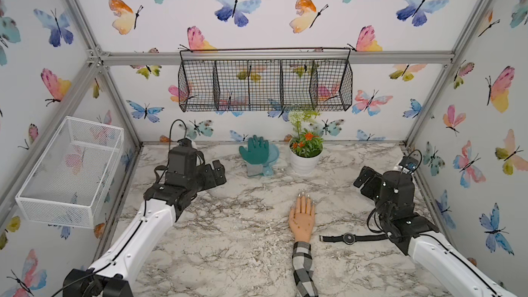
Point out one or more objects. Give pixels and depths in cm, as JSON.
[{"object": "potted plant white pot", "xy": [305, 149], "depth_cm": 102.6}]
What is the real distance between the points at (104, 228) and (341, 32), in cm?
105.5
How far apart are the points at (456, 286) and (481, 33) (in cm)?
79.3
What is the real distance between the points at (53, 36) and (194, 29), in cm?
38.8
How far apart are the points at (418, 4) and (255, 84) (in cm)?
54.5
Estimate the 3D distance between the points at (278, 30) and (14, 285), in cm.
98.4
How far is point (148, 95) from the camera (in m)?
1.065
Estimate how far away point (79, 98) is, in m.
0.840
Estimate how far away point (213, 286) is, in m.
0.857
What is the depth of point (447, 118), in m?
1.030
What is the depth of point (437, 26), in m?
0.893
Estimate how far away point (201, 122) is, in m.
1.197
